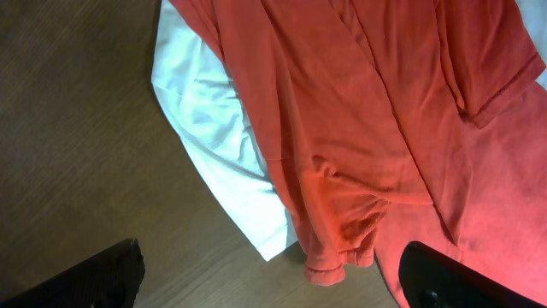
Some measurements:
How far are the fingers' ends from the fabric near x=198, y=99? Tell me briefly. About 20.0 cm from the fabric near x=198, y=99.
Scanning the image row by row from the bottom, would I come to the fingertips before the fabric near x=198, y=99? Yes.
